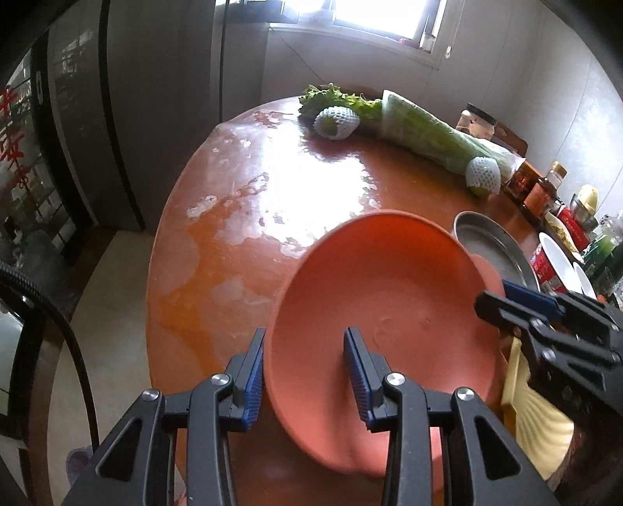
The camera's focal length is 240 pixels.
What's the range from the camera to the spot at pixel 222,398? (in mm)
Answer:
72
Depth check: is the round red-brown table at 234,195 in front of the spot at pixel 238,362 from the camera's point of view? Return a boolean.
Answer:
false
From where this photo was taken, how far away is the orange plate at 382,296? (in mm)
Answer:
144
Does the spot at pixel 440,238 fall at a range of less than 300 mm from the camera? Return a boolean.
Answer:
true
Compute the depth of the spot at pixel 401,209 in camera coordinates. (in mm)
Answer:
231
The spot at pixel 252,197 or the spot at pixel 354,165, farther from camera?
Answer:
spot at pixel 354,165
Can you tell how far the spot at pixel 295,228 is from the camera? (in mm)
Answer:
187
